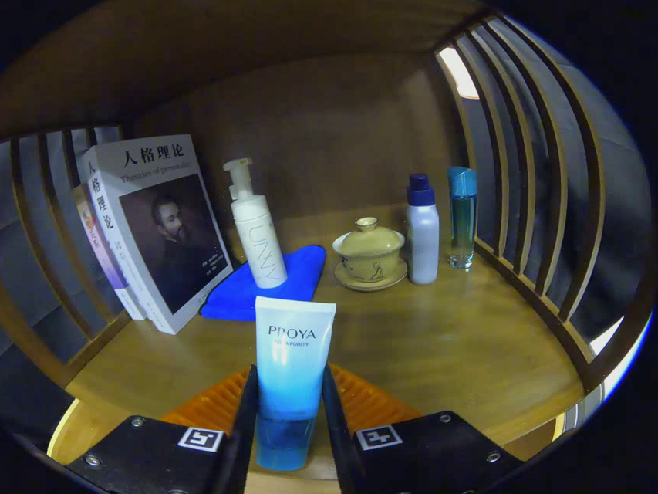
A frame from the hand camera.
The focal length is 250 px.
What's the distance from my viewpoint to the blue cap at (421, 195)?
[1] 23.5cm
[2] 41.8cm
1
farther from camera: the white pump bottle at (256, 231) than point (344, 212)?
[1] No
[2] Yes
1
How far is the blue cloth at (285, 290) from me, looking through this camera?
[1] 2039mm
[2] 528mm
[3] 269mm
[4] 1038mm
3
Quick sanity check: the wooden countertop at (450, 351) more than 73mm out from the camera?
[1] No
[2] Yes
2
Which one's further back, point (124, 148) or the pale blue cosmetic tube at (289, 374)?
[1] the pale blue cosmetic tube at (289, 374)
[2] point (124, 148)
2
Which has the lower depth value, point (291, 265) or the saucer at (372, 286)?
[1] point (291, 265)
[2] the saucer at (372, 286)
2
